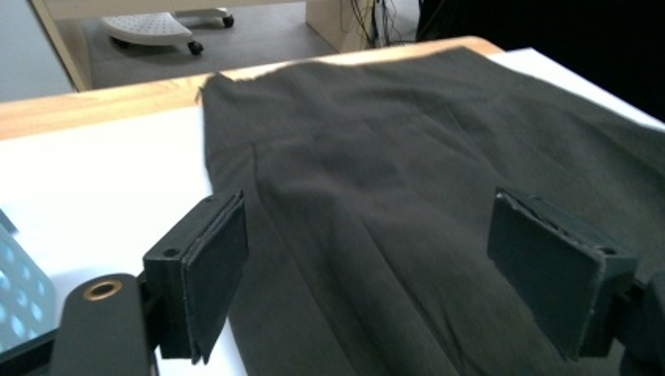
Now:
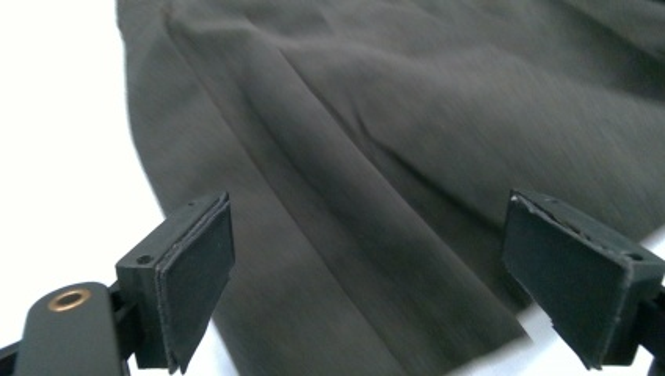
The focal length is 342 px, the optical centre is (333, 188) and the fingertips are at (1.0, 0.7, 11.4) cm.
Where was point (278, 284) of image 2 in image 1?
out of view
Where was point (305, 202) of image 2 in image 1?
out of view
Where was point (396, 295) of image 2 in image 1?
out of view
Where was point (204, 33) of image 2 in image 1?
[290, 194]
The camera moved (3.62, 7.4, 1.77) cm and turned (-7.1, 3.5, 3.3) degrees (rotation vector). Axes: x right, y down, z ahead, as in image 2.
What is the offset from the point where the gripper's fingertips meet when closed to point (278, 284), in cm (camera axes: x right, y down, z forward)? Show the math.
Match in image 1: out of view, so can't triangulate
Estimated depth ≈ 12.3 cm
Right of the camera = (x − centre x) × depth / focal length = (278 − 333) × 12.3 / 342 = -2.0 cm
Down from the camera = (y − centre y) × depth / focal length = (284 − 188) × 12.3 / 342 = 3.5 cm
Offset = (right, down, depth) − fingertips = (-2.0, 3.5, 12.3) − (1.0, 0.7, 11.4) = (-3.0, 2.8, 0.9) cm
Between the fingers? no
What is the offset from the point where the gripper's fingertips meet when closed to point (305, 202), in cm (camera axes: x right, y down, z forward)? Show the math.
Match in image 1: out of view, so can't triangulate
Estimated depth ≈ 15.3 cm
Right of the camera = (x − centre x) × depth / focal length = (305 − 333) × 15.3 / 342 = -1.3 cm
Down from the camera = (y − centre y) × depth / focal length = (202 − 188) × 15.3 / 342 = 0.6 cm
Offset = (right, down, depth) − fingertips = (-1.3, 0.6, 15.3) − (1.0, 0.7, 11.4) = (-2.3, -0.1, 3.9) cm
Between the fingers? no
